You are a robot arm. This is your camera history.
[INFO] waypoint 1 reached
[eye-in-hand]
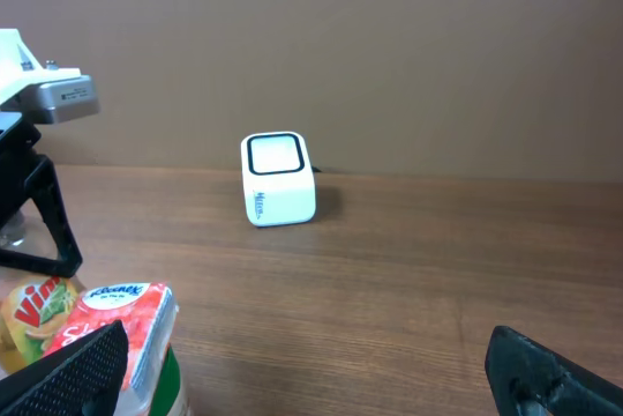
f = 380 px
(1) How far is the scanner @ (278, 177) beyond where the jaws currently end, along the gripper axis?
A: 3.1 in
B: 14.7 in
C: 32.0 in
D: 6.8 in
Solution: B: 14.7 in
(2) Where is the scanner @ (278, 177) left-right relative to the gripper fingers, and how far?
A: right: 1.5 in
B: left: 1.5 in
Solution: B: left: 1.5 in
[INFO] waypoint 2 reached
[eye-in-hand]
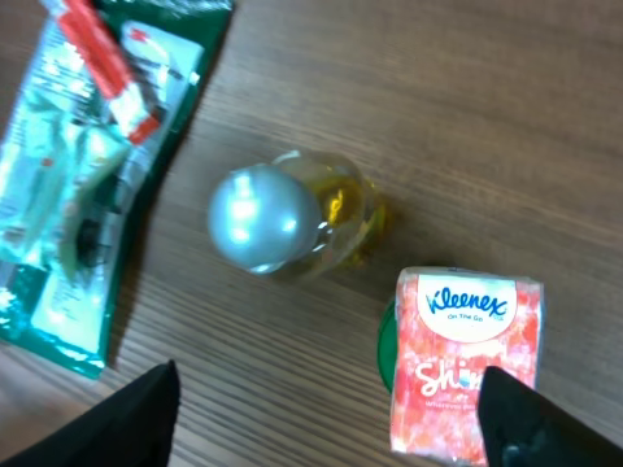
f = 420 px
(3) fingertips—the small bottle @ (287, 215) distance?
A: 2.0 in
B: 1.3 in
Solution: A: 2.0 in
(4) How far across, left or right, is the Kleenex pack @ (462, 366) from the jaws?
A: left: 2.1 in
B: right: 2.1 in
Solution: B: right: 2.1 in
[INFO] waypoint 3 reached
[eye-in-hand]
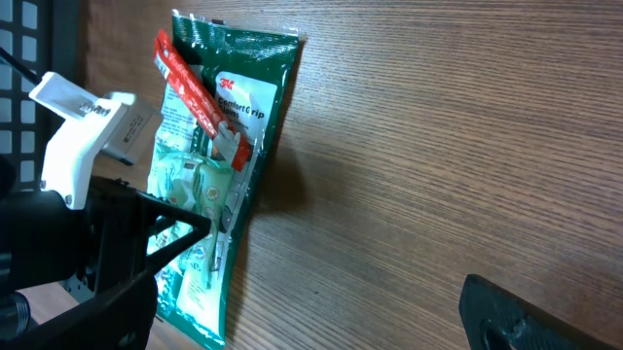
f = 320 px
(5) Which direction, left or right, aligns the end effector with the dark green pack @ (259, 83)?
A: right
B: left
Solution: B: left
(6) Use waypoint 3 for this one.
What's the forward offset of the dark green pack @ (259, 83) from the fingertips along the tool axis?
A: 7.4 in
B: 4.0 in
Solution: A: 7.4 in
